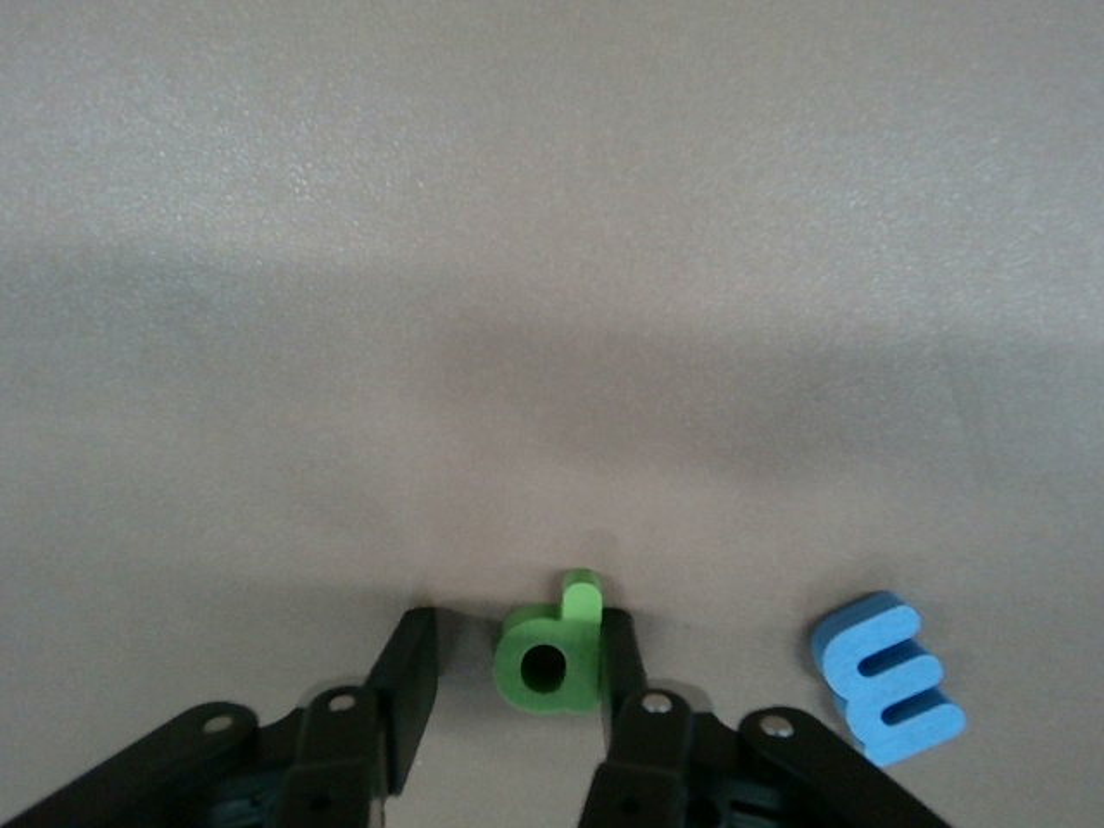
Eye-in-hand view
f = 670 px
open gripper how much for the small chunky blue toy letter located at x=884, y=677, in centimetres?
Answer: 2.3cm.
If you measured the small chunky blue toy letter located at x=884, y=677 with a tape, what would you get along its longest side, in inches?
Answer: 1.4in.
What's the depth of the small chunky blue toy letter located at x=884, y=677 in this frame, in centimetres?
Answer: 14.6cm.
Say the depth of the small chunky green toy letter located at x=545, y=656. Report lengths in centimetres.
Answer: 15.5cm.
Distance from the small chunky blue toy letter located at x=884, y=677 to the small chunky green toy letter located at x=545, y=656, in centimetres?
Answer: 7.5cm.
